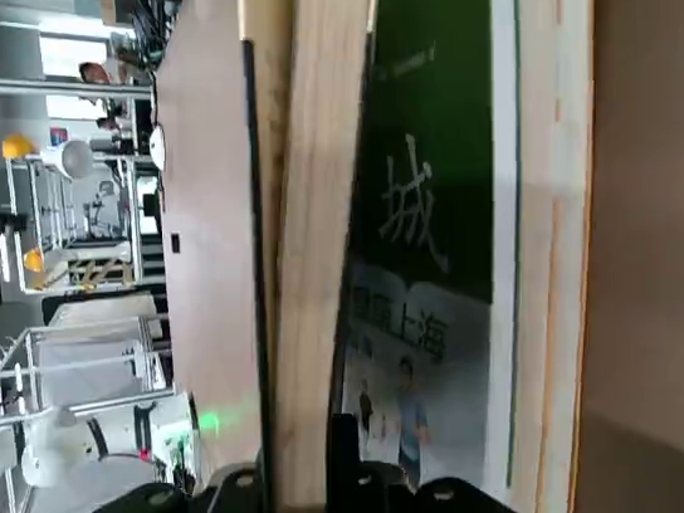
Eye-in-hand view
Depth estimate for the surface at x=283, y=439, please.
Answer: 0.096 meters
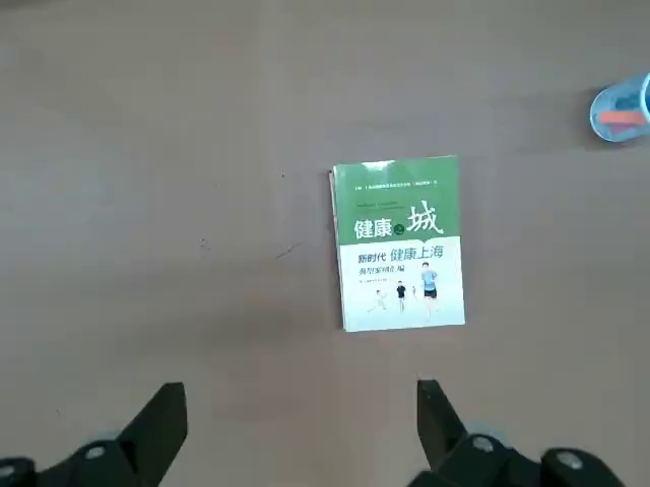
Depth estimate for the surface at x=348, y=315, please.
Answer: 0.569 meters
